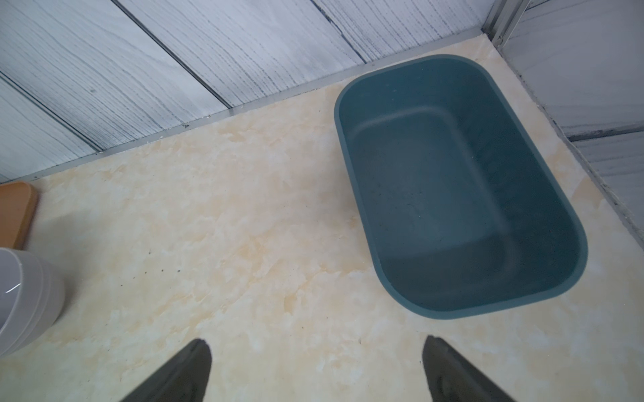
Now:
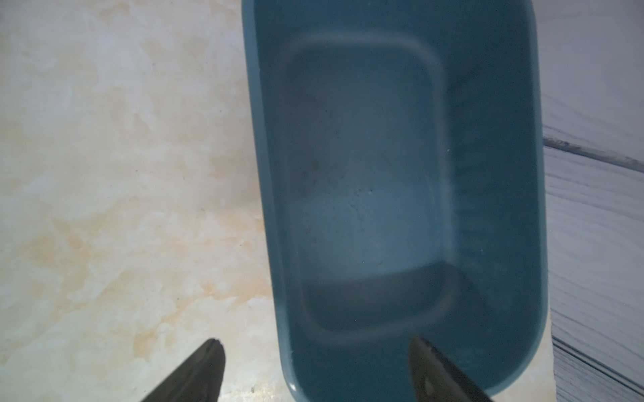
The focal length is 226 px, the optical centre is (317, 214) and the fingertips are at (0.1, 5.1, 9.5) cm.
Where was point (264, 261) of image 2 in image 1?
[355, 246]
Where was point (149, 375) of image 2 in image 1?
[292, 324]
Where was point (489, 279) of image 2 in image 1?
[536, 229]
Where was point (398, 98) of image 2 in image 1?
[425, 138]
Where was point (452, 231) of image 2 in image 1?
[496, 208]
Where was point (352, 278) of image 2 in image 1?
[420, 253]
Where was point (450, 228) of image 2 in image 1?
[494, 206]
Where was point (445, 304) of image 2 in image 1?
[511, 266]
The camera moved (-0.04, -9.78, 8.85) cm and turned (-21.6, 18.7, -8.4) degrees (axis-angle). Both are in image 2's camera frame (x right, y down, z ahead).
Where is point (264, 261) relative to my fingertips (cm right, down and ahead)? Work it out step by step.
Same point in image 1: (355, 246)
Lens distortion: small
Corrected for the turn = (355, 246) rotated by (21.6, -18.7, 8.4) degrees = (281, 159)
Disparity in y = 159 - 261 = -102 px
Pixels from centre = 159 - 214 = -55 px
Depth = (focal length · move down - pixels from centre · move ahead) / disparity = (226 · (-9.78) - (-55) · 8.85) / (-102) = (-2210.28 - (-486.75)) / (-102) = -1723.53 / (-102) = 16.9 cm
Right of the camera ≈ -4.0 cm
Down from the camera ≈ 3.3 cm
Offset = (right, down, depth) - fingertips = (-4.0, 3.3, 16.9) - (0.1, 5.1, 9.5) = (-4.1, -1.8, 7.4) cm
Would closing now pinch that exact spot? no
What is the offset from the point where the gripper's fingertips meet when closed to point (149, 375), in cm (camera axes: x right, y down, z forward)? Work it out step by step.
Same point in image 1: (292, 324)
Lens distortion: small
Corrected for the turn = (292, 324) rotated by (21.6, -18.7, 8.4) degrees = (208, 226)
Disparity in y = 226 - 375 = -149 px
Pixels from centre = 226 - 214 = 12 px
Depth = (focal length · move down - pixels from centre · move ahead) / disparity = (226 · (-9.78) - 12 · 8.85) / (-149) = (-2210.28 - 106.2) / (-149) = -2316.48 / (-149) = 15.5 cm
Right of the camera ≈ -11.6 cm
Down from the camera ≈ 10.3 cm
Offset = (right, down, depth) - fingertips = (-11.6, 10.3, 15.5) - (0.1, 5.1, 9.5) = (-11.7, 5.2, 6.0) cm
Would closing now pinch that exact spot? no
